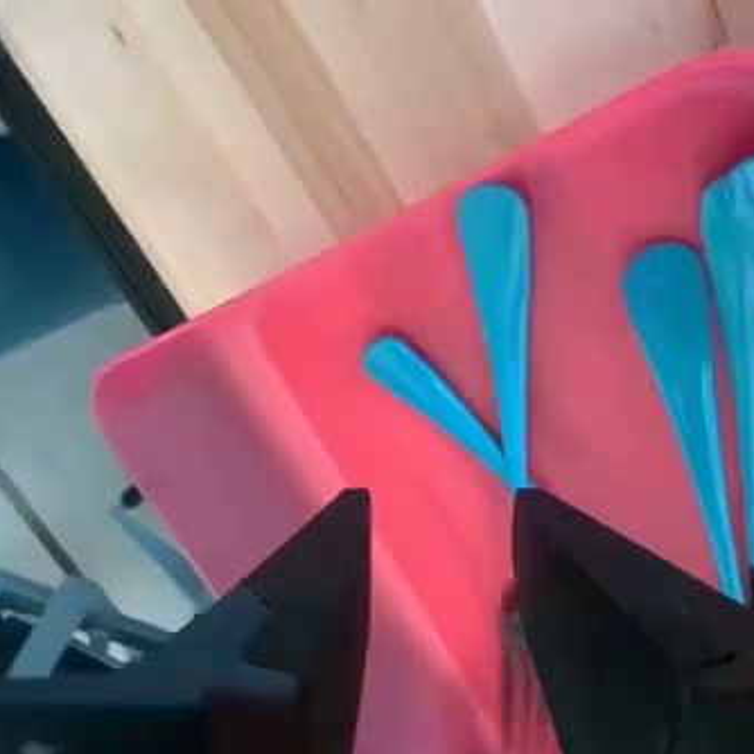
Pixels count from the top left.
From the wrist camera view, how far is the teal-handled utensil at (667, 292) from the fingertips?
Around 4 in to the teal-handled utensil at (667, 292).
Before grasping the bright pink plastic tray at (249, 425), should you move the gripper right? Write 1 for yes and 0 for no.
0
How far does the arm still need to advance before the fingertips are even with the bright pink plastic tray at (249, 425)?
Close to 6 in.
